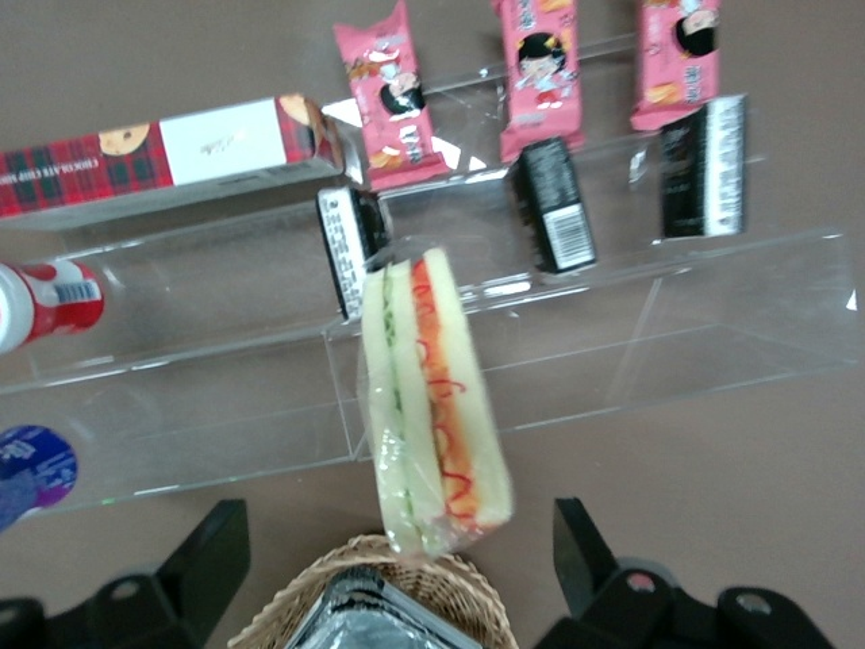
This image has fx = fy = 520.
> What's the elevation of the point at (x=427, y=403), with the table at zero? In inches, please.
8 inches
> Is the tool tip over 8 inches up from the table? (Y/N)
Y
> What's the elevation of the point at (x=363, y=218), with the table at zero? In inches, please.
5 inches
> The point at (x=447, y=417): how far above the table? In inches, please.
9 inches
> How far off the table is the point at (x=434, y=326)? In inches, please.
7 inches
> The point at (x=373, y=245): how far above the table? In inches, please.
5 inches
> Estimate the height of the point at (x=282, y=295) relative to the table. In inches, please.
0 inches
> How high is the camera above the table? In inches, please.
17 inches
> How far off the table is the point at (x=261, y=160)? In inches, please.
4 inches
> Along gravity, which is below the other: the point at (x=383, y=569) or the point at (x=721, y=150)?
the point at (x=383, y=569)
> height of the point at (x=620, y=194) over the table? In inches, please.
0 inches
